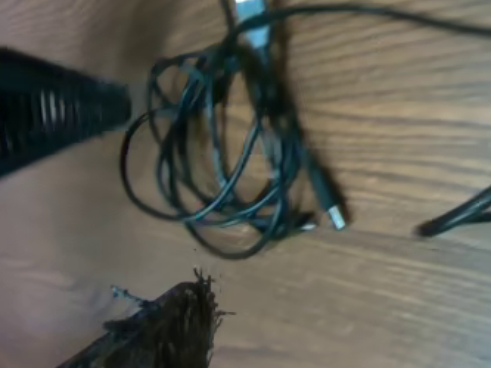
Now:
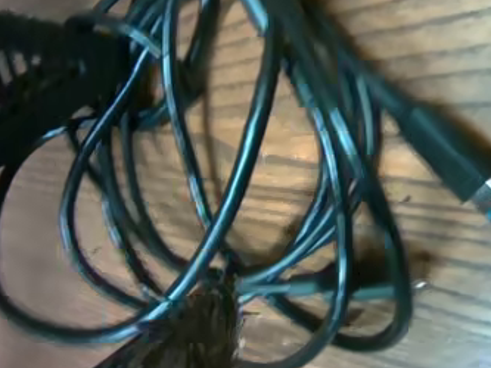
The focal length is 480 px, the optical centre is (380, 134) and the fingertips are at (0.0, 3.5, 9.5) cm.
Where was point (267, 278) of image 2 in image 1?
[248, 214]
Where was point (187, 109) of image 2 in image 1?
[215, 121]
